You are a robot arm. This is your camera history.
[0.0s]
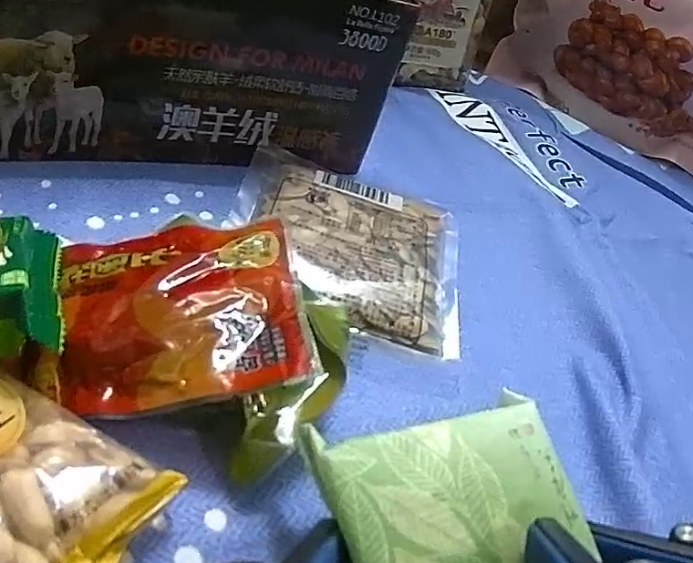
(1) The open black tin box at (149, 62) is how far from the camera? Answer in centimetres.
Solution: 23.7
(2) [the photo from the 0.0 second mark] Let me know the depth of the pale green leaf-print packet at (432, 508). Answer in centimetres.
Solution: 13.8
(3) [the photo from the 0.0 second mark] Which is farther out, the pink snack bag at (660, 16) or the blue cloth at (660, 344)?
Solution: pink snack bag
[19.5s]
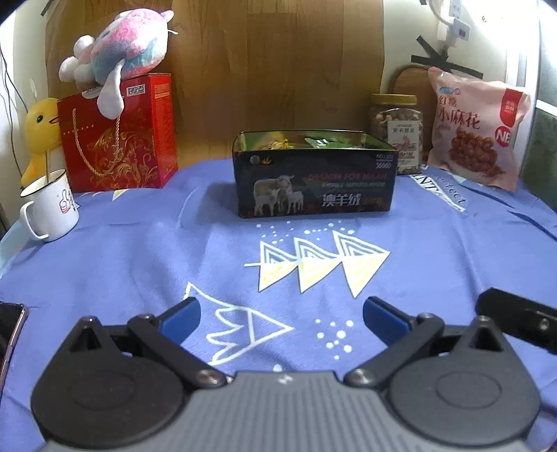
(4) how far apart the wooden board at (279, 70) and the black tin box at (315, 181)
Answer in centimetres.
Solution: 27.4
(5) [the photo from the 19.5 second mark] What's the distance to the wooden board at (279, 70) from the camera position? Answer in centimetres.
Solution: 40.4
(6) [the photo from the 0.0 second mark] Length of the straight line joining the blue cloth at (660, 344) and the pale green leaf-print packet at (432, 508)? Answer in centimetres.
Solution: 18.3
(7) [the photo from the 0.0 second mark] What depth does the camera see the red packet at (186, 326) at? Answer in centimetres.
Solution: 16.7
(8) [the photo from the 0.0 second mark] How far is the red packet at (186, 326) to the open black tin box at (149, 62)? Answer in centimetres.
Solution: 12.1
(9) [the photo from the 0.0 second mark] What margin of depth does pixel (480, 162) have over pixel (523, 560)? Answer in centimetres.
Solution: 21.9
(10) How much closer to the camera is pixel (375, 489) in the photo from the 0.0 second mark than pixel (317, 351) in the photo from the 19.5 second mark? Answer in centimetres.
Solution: 3.1
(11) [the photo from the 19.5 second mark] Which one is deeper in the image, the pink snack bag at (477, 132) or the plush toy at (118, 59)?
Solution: pink snack bag
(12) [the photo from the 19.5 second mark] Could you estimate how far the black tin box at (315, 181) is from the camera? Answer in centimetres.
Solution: 29.0
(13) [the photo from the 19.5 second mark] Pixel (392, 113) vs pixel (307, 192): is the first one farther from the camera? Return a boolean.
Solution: True
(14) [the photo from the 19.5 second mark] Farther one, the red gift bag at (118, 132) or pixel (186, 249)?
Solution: red gift bag at (118, 132)
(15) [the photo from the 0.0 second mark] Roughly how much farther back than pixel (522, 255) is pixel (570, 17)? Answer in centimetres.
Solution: 17.9
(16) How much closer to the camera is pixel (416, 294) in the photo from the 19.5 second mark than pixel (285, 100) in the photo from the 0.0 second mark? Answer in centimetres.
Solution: 6.4
